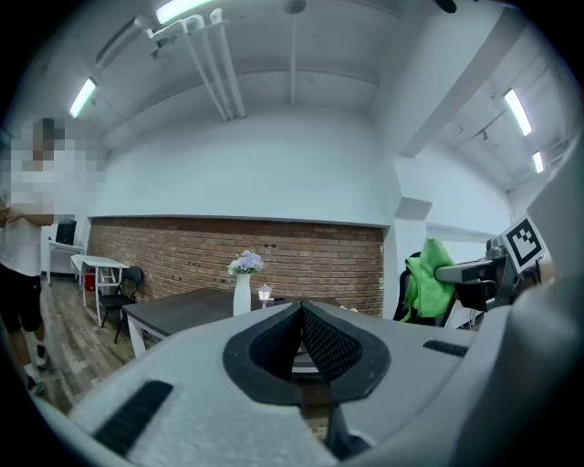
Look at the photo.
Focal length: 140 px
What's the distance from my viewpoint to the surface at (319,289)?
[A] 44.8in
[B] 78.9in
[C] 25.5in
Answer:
[A] 44.8in
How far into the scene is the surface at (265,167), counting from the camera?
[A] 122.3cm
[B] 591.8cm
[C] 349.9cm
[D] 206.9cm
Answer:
[A] 122.3cm
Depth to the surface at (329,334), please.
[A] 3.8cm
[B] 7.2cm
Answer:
[B] 7.2cm
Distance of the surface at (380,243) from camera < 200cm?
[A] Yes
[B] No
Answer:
[A] Yes
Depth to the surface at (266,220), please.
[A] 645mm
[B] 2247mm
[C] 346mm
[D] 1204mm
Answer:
[D] 1204mm
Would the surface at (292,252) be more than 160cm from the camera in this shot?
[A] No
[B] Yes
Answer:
[A] No
